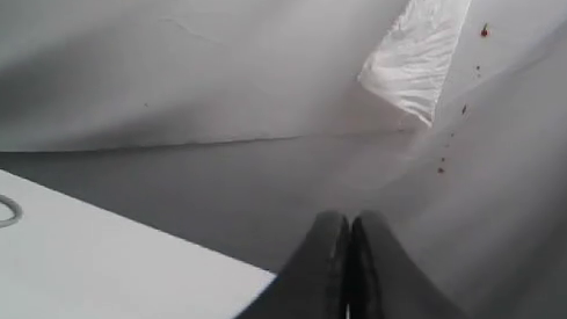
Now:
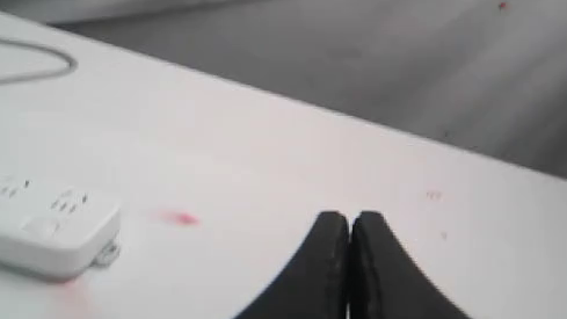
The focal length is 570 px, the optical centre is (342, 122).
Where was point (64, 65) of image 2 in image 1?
[9, 215]
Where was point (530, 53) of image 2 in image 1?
[466, 216]
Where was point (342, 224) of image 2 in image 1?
on the gripper
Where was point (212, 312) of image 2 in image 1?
out of view
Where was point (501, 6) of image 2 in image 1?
[440, 170]
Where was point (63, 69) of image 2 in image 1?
[7, 219]
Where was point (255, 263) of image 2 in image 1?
out of view
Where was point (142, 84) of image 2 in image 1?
[84, 236]
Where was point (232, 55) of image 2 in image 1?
[181, 196]
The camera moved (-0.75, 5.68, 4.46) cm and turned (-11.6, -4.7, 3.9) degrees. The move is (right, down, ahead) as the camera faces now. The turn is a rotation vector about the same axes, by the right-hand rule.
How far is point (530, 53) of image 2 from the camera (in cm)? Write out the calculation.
In image 1: (466, 216)
Lens distortion: small
With the camera's turn undone = (466, 216) rotated by (11.6, 4.7, -3.9) degrees = (517, 90)
Shift in y = 90 - 53 = 37 px
Pixels from centre = 90 - 122 = -32 px
Depth = (focal length × move down - pixels from centre × move ahead) / shift = (570 × 5.68 - (-32) × 4.46) / 37 = (3237.6 - (-142.72)) / 37 = 3380.32 / 37 = 91.4 cm
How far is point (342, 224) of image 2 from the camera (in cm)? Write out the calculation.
In image 1: it moves with the camera, so can't triangulate
Estimated depth ≈ 11.1 cm
